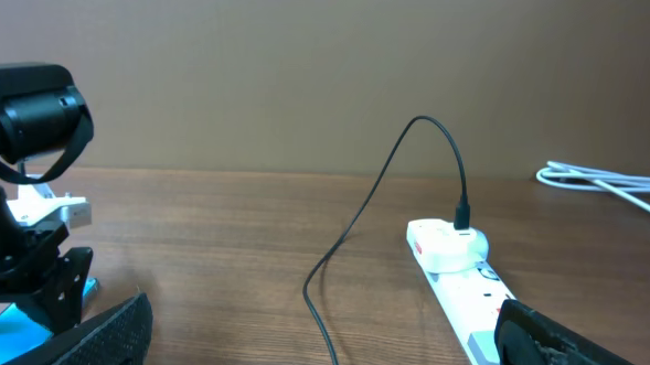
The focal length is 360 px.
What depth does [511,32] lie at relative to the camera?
0.53m

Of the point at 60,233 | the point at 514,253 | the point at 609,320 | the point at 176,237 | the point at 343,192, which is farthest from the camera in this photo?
the point at 343,192

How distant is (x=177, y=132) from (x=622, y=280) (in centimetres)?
67.4

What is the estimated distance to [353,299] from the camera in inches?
14.15

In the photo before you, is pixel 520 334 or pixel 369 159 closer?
pixel 520 334

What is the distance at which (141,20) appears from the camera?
22.17 inches

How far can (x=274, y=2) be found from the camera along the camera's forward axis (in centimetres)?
53.7

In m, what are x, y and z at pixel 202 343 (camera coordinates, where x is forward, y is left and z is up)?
(0.311, 0.107, -0.141)

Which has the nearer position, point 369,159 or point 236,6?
point 236,6

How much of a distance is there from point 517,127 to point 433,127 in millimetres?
136

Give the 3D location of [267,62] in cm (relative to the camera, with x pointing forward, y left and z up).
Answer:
(57.7, 9.2, 19.4)

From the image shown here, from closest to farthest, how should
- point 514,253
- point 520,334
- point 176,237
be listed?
1. point 520,334
2. point 514,253
3. point 176,237

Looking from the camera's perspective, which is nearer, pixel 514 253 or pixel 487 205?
pixel 514 253

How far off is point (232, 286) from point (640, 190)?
626mm

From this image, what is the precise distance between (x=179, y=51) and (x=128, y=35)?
85 millimetres

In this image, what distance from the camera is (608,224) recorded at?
1.606ft

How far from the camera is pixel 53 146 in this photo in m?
0.26

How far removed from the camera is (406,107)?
1.941 feet

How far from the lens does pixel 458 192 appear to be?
1.894 feet

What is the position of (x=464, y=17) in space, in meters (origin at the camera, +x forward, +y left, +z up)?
(0.524, -0.204, 0.243)

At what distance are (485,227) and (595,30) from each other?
33.4 centimetres

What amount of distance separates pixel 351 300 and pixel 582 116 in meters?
0.49

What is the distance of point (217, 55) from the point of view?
57.9 centimetres
